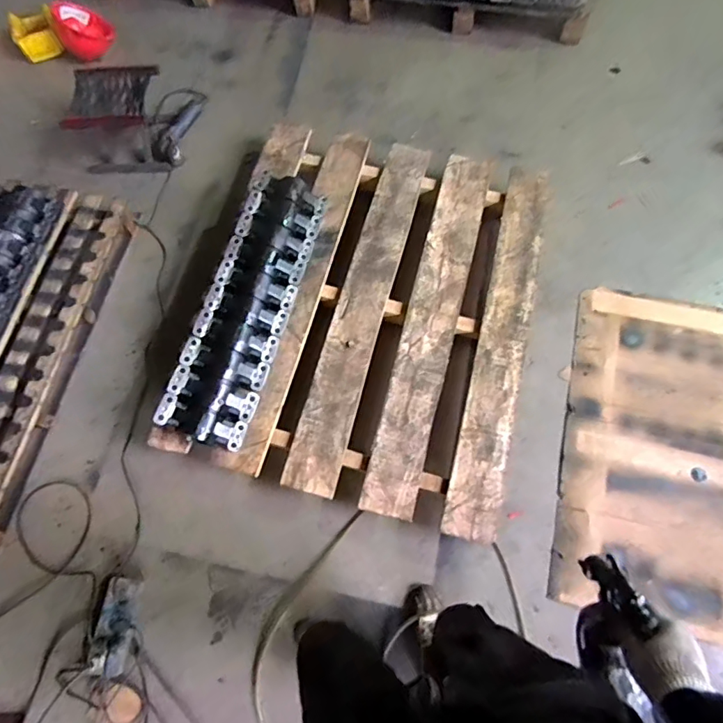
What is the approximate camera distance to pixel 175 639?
1.312m

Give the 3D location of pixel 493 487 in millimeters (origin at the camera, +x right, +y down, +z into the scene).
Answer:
(342, 327, 1259)

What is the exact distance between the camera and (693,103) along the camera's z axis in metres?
1.509

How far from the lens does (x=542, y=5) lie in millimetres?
1621

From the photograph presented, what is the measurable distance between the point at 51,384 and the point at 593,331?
163.7cm

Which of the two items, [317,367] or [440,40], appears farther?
[440,40]

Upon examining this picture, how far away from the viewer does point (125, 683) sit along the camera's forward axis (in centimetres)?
126.8

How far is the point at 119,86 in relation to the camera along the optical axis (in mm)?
1572

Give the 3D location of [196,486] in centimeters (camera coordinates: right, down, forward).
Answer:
(-46.4, 35.2, 136.9)

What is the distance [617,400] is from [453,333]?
50.2 centimetres

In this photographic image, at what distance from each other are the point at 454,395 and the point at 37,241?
1362mm

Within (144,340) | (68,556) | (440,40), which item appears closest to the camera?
(68,556)

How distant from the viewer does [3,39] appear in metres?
1.883

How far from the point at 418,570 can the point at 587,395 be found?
69.3 cm

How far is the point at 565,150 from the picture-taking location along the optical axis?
1595 millimetres

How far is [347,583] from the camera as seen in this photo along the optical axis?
1320 mm

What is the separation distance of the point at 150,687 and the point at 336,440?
80.5 cm

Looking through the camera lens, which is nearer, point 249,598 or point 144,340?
point 249,598

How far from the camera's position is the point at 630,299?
4.792 ft

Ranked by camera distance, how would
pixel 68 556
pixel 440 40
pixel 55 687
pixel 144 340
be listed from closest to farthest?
pixel 55 687 → pixel 68 556 → pixel 144 340 → pixel 440 40

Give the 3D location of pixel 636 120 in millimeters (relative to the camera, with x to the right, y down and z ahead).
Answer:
(900, -790, 1593)

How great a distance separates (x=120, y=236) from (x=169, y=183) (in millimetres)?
268

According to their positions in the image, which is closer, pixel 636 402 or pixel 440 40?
pixel 636 402
